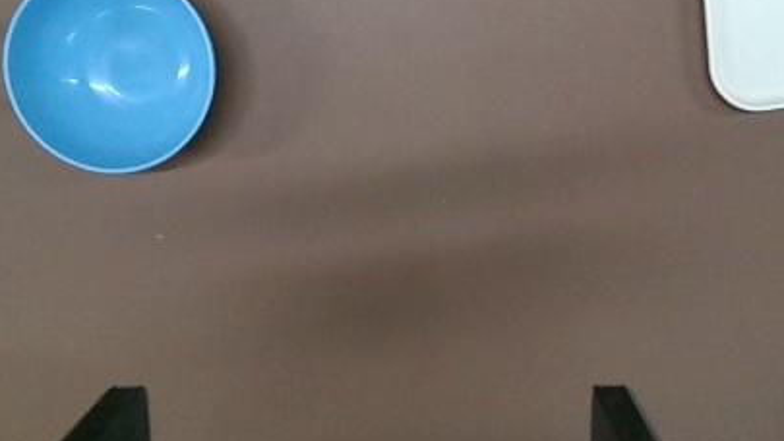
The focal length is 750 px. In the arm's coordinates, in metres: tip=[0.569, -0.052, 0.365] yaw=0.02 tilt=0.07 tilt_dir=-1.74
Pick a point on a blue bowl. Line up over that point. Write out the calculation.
Blue bowl: at (111, 62)
Where the gripper would land: (412, 126)
Gap right in the image ~ -0.206 m
Gap up in the image ~ 0.049 m
Image right, in the arm's axes = (cos(yaw), sin(yaw)) = (cos(0.02), sin(0.02)) = (1.000, 0.020)
Image up, in the arm's axes = (-sin(yaw), cos(yaw)) = (-0.020, 1.000)
Move = gap right * image right + gap up * image up = -0.206 * (1.000, 0.020) + 0.049 * (-0.020, 1.000) = (-0.207, 0.045) m
New position = tip + move = (0.569, -0.052) + (-0.207, 0.045) = (0.362, -0.007) m
Length of the move = sqrt((-0.207)**2 + 0.045**2) = 0.212 m
Lined up before moving (within 0.02 m)? 0.212 >= 0.02, so no
